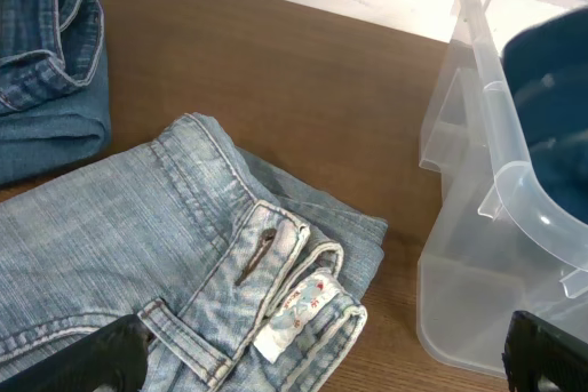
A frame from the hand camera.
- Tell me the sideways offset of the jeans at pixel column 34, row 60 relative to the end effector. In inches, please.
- Left by 7.2 in.
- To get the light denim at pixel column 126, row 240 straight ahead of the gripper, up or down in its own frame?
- Down.
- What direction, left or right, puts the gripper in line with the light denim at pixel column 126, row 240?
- Left.
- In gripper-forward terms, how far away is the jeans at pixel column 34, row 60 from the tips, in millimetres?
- Approx. 175 mm.
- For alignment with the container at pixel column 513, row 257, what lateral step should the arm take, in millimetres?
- Right by 75 mm.
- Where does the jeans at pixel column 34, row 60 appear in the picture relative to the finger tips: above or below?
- Above.
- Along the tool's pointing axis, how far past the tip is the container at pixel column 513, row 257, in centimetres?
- Approx. 5.3 cm.
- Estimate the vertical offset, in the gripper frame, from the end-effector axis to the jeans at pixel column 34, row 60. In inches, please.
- Up by 2.0 in.
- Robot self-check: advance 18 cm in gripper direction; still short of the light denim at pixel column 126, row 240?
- No.
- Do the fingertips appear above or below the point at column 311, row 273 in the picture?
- Below.
